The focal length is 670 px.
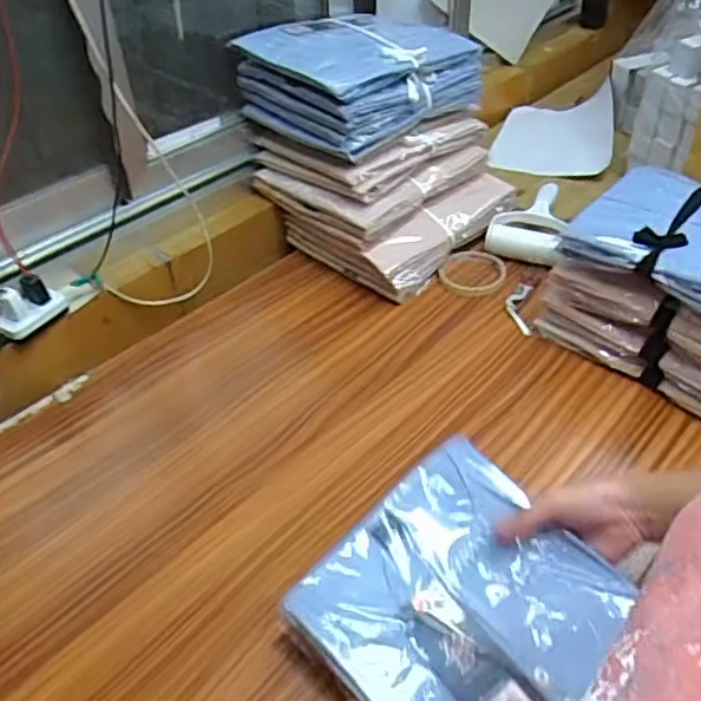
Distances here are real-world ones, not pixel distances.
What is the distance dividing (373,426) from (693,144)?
63.3 centimetres

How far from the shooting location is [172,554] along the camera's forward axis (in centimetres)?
62.8

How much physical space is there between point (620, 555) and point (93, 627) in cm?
43.6

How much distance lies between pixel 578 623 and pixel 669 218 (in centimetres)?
41.7

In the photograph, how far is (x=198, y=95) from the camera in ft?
3.07

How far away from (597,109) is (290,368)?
33.89 inches

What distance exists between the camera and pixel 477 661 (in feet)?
1.67

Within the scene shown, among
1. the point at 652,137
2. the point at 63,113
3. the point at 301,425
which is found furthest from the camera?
the point at 63,113

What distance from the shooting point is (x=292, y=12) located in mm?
1011

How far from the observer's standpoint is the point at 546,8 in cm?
134.7

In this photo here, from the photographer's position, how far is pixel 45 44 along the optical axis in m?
0.96

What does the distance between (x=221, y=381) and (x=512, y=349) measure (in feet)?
1.13

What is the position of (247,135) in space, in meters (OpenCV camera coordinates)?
(-0.144, -0.300, 0.904)

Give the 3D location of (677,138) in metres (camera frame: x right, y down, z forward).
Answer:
(0.477, -0.309, 0.938)

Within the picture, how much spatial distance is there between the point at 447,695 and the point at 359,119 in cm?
58.4

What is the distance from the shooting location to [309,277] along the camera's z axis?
91.7 centimetres

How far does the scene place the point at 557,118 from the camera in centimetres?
126.1

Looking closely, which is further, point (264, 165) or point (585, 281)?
point (264, 165)

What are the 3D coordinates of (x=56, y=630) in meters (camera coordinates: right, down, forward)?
(-0.244, 0.230, 0.583)

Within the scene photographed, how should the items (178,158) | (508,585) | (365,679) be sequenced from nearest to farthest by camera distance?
1. (365,679)
2. (508,585)
3. (178,158)

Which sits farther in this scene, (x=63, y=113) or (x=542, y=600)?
(x=63, y=113)

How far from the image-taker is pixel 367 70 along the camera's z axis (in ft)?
2.51

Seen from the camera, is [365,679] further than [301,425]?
No
